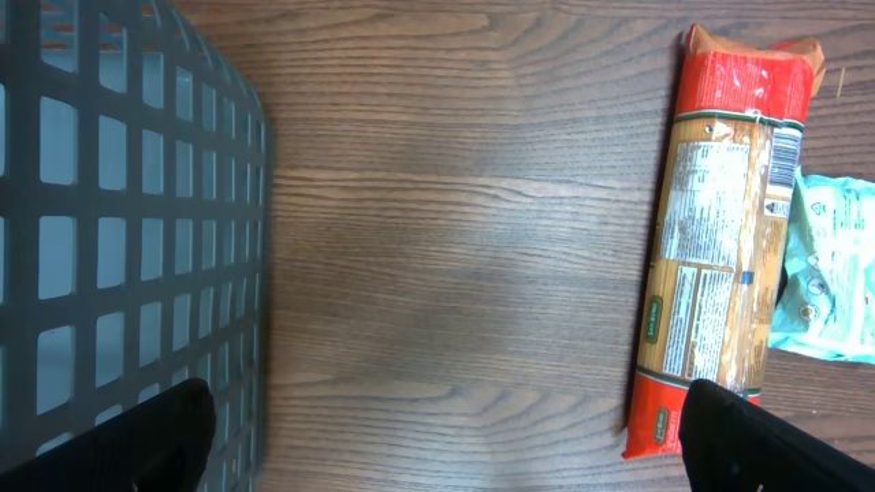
Distance from the fingertips to the grey basket at (138,142): 18.2 cm.
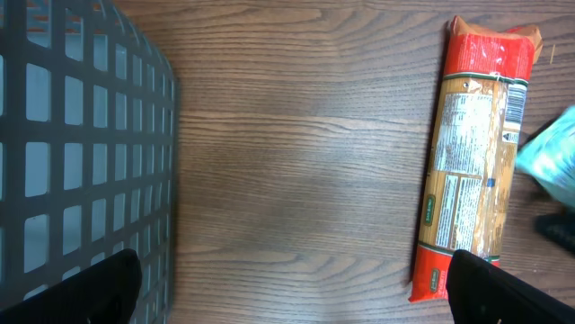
Distance from the fingertips to the grey basket at (88,86): 18.1 cm.
